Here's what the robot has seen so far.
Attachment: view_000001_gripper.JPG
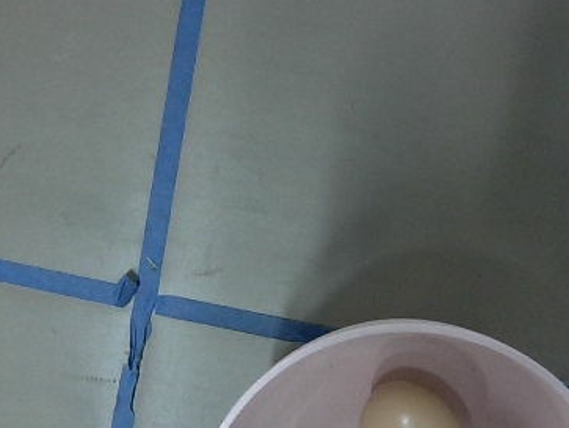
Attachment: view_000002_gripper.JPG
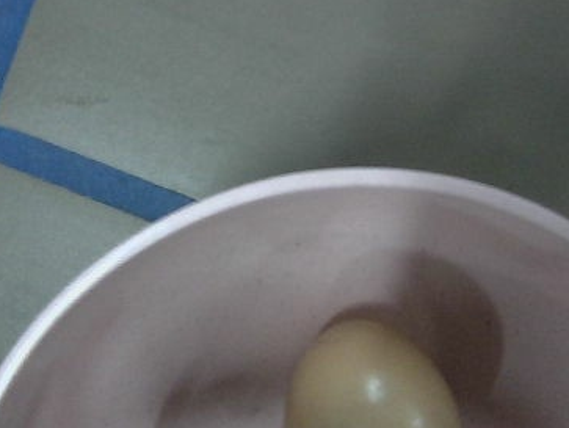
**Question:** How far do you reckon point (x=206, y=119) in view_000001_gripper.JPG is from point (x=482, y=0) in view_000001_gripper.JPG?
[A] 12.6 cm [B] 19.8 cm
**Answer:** [A]

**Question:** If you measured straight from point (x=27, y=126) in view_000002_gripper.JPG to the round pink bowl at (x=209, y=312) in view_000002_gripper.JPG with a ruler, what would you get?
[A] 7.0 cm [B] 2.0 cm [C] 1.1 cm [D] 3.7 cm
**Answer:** [A]

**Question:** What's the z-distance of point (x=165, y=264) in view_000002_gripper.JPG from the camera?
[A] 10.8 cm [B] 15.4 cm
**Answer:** [B]

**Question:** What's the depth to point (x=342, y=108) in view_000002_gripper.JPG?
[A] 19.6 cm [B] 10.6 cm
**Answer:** [A]

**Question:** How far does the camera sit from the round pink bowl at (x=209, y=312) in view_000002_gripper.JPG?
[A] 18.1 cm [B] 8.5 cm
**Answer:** [A]

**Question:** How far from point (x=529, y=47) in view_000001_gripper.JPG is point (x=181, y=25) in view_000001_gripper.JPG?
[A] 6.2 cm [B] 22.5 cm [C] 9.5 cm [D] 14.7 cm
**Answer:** [D]

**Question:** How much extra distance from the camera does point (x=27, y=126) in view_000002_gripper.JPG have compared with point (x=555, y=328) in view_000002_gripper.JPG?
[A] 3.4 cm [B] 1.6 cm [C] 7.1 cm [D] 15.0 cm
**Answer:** [A]

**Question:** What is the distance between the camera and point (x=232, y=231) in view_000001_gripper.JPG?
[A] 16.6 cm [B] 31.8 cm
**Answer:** [B]

